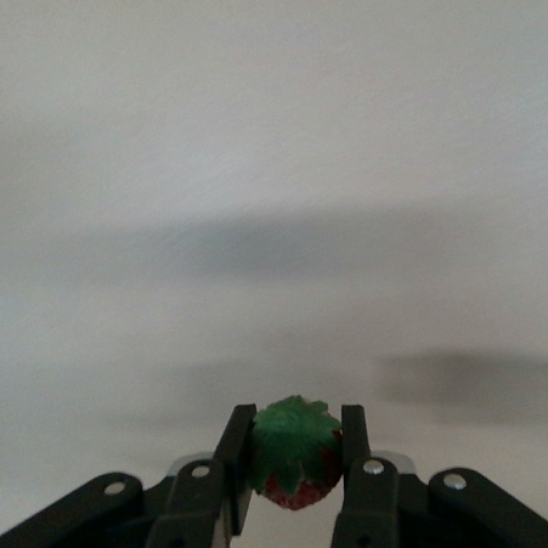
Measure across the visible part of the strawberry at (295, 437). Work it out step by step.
Physical size ≈ 3.2 cm
Opposite edges: (295, 396), (295, 509)
Size in the image = 509 − 396 = 113 px
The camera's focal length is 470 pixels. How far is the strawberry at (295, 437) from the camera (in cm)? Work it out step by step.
Distance from the camera = focal length × physical size / size in the image = 470 × 3.2 / 113 = 13.3 cm
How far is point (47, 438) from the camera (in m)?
0.28
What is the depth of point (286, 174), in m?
0.21
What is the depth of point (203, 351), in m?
0.24
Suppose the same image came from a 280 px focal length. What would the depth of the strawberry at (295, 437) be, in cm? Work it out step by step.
Distance from the camera = focal length × physical size / size in the image = 280 × 3.2 / 113 = 7.9 cm
